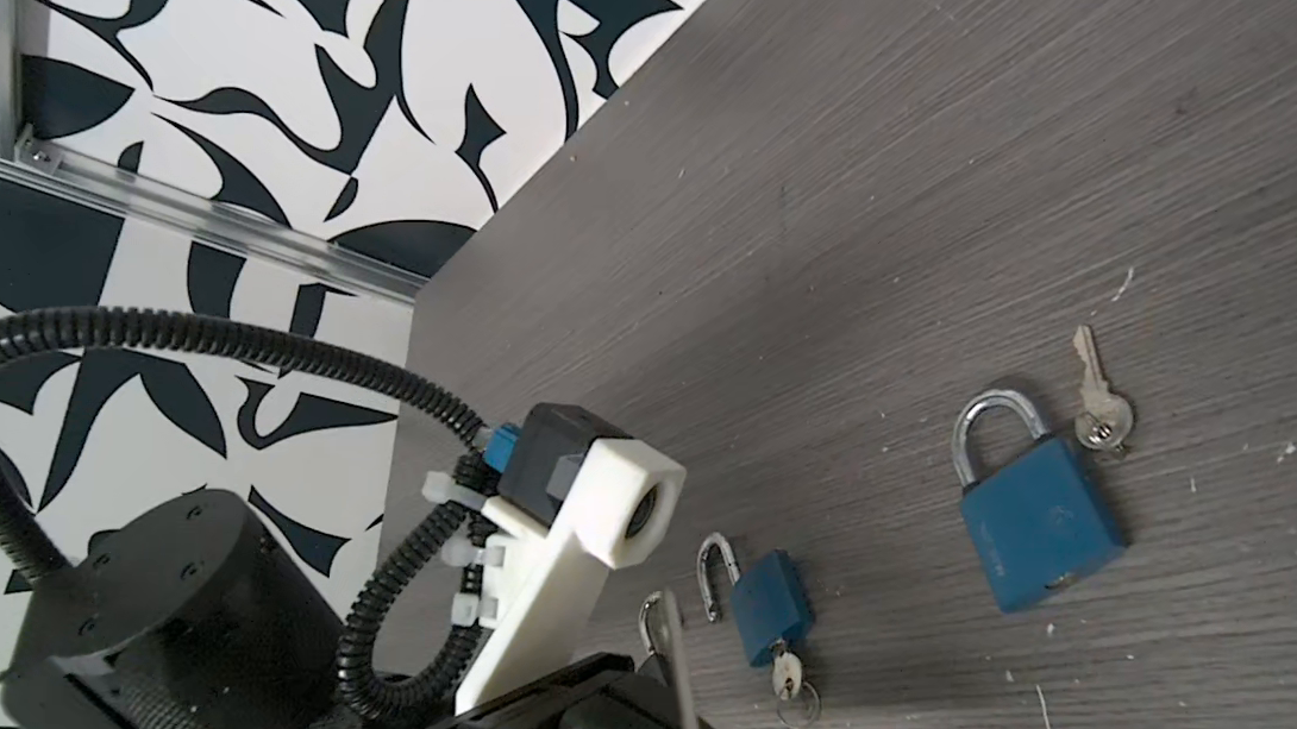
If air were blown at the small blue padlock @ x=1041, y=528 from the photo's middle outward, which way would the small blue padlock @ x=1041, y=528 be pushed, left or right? Right.
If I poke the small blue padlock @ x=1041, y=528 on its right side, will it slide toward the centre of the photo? Yes.
